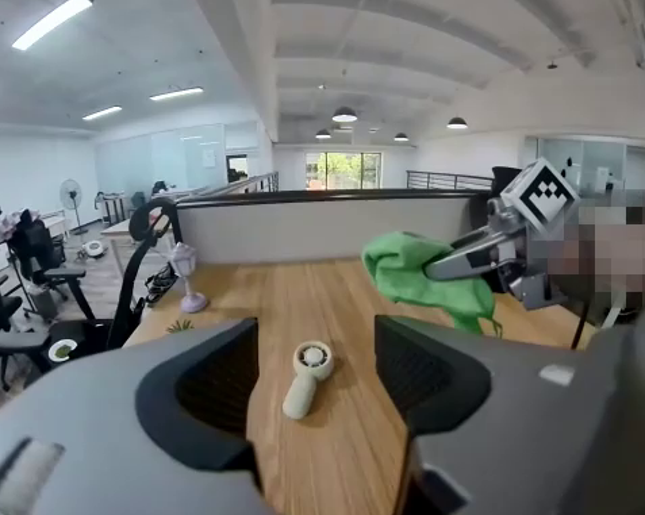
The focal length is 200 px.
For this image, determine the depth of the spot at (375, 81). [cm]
419.7 cm
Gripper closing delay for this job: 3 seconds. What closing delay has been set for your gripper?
The gripper closing delay is set to 3 seconds.
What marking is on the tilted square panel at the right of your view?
It has a black-and-white pattern of small squares, like a fiducial marker.
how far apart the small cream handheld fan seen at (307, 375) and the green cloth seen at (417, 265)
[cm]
26.5 cm
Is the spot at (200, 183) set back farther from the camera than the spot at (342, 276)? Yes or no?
Yes
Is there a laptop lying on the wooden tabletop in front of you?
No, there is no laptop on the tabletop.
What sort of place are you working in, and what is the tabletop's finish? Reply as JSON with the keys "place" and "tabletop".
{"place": "open-plan office", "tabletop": "light wood grain"}
